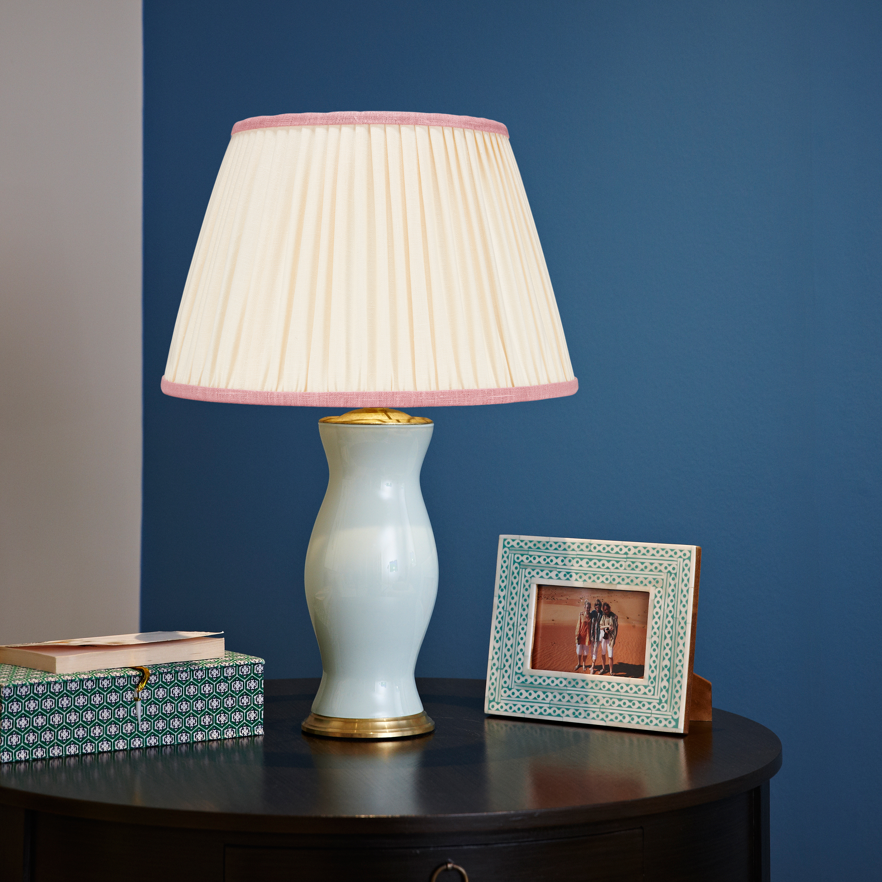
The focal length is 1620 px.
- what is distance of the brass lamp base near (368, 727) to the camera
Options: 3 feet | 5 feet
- 5 feet
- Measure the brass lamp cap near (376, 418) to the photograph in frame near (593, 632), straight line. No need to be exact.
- 1 foot
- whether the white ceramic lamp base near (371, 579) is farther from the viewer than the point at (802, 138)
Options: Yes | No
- No
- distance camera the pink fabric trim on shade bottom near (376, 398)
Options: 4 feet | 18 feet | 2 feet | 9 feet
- 4 feet
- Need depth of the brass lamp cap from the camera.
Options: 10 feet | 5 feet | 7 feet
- 5 feet
